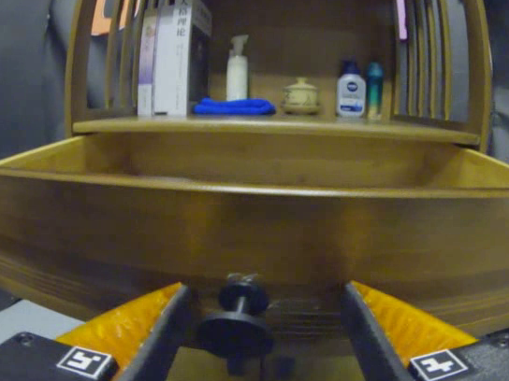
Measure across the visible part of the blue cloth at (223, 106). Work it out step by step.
True size ≈ 13.6 cm
Opposite edges: (196, 106), (272, 106)
Size in pixels = 272 − 196 = 76 px
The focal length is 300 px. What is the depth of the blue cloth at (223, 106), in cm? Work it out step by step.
Distance from the camera = focal length × true size / size in pixels = 300 × 13.6 / 76 = 53.7 cm
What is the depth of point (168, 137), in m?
0.387
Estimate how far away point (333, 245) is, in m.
0.138
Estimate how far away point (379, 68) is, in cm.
60.0
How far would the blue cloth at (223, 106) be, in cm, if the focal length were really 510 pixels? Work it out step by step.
Distance from the camera = focal length × true size / size in pixels = 510 × 13.6 / 76 = 91.3 cm
